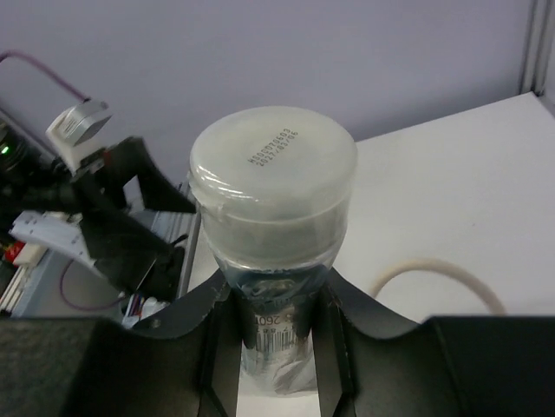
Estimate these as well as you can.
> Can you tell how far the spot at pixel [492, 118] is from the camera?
Somewhere near 630 millimetres.
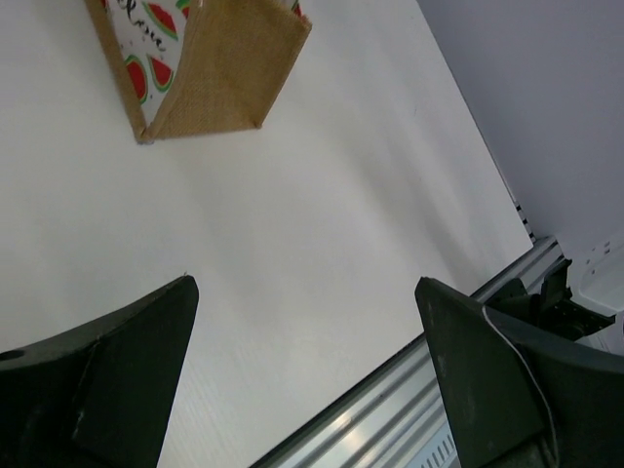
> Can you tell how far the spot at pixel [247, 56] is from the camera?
Somewhere near 318 millimetres.
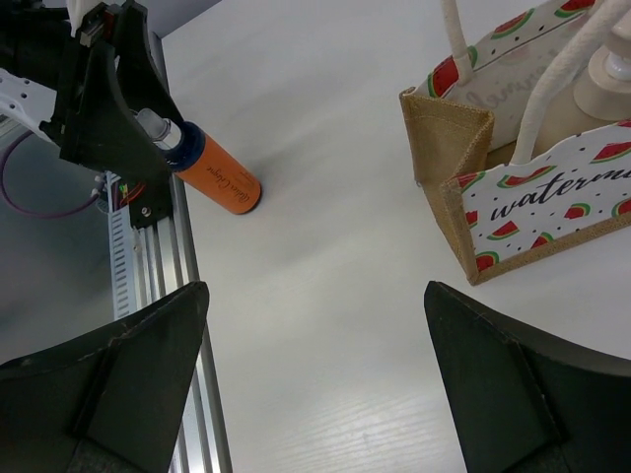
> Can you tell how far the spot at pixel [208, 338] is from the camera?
Somewhere near 465 millimetres.
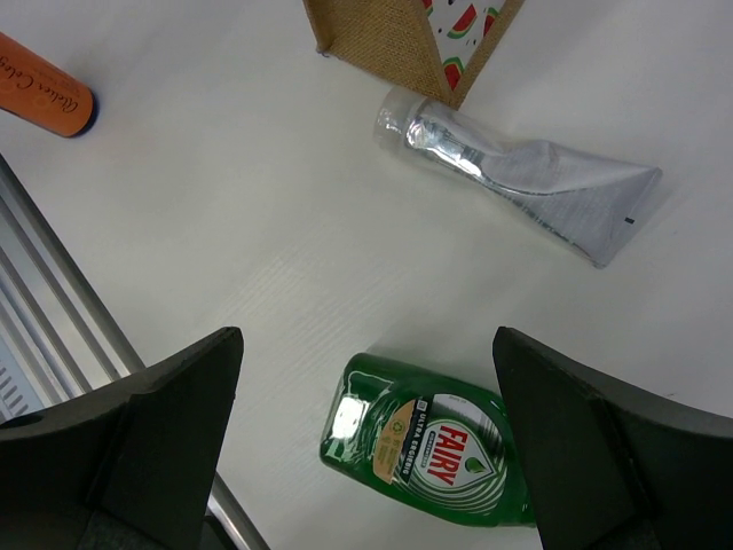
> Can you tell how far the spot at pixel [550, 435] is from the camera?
Somewhere near 104 millimetres.
